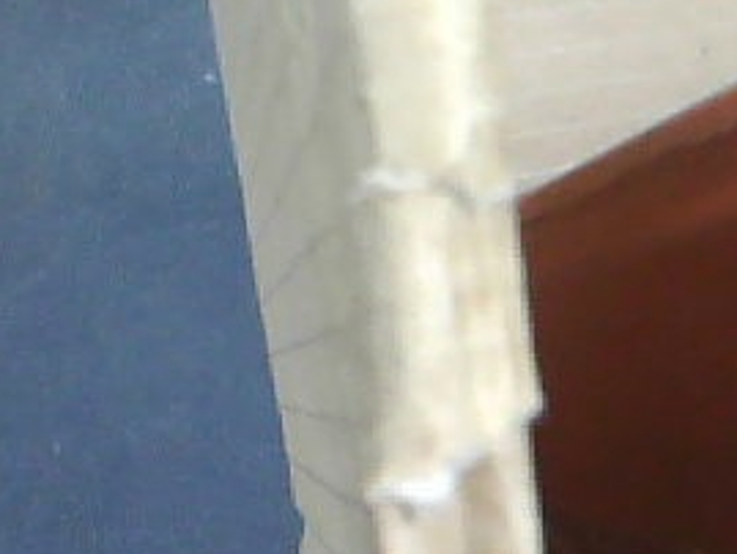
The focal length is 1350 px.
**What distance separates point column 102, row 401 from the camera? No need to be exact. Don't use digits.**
Sixty-one centimetres

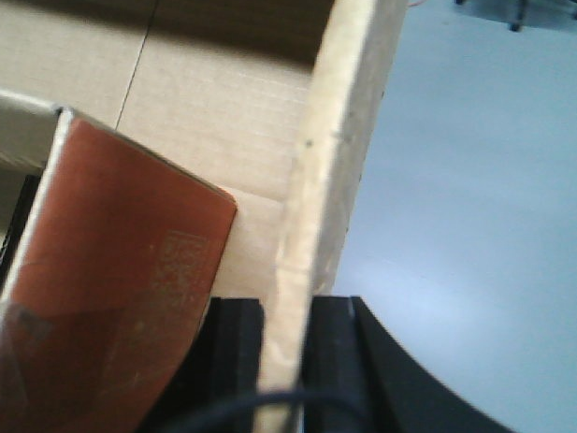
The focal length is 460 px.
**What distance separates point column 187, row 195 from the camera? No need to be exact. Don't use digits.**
Twenty-two centimetres

